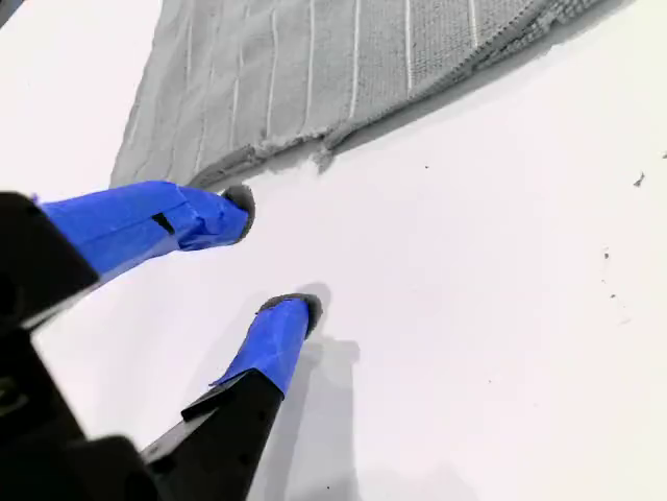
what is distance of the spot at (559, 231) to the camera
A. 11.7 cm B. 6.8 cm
A. 11.7 cm
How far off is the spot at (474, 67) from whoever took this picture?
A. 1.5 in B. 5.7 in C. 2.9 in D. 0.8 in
B. 5.7 in
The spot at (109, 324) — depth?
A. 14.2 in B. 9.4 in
B. 9.4 in
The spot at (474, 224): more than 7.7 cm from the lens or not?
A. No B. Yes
B. Yes
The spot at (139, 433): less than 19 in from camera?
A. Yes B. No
A. Yes
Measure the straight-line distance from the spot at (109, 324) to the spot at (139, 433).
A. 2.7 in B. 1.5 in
A. 2.7 in
